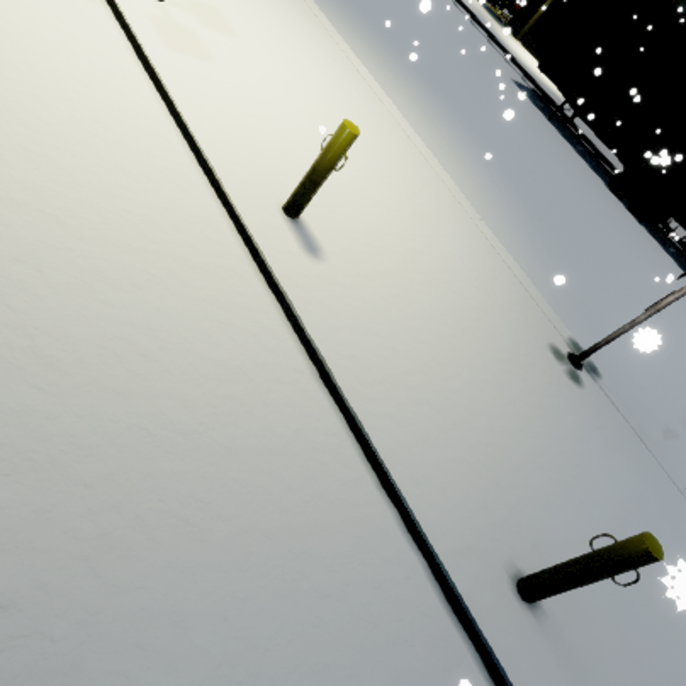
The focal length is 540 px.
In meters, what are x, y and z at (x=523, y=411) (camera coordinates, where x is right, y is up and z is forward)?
(2.07, -0.79, 6.45)

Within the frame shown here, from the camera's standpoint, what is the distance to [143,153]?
5.27 m

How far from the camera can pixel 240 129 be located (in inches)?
251

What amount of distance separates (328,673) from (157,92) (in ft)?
19.6

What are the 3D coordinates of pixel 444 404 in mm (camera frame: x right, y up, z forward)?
(999, -622, 5552)

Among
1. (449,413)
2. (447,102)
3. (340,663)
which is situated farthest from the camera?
(447,102)

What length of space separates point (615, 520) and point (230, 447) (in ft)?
15.2

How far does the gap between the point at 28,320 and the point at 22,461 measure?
3.32 feet

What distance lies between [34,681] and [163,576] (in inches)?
31.0

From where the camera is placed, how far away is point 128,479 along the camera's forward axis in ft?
10.8

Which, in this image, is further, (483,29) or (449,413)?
(483,29)

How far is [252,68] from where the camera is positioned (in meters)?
7.59

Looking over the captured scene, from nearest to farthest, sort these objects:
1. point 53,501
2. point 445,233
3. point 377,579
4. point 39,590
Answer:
point 39,590, point 53,501, point 377,579, point 445,233

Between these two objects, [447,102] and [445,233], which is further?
[447,102]

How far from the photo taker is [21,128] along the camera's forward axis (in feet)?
14.7

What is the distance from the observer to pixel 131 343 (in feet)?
12.8

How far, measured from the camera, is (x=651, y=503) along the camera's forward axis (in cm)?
699

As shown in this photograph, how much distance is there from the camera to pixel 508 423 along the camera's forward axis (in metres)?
6.08

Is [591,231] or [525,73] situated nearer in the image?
[591,231]

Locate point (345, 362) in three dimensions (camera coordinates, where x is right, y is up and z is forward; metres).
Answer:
(0.01, -0.18, 5.00)

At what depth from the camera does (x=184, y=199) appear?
5.23 metres

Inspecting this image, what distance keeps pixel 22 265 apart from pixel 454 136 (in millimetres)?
10770

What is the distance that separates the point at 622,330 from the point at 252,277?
5331mm
